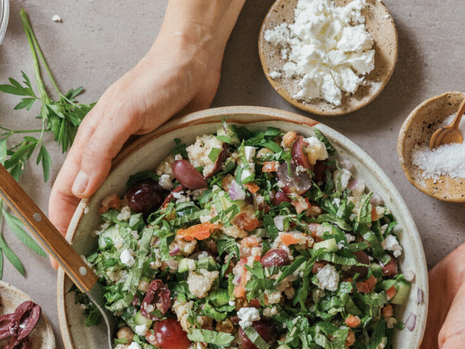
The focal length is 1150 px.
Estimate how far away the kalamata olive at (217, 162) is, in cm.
84.9
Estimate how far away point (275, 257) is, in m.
0.814
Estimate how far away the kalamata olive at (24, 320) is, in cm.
93.4
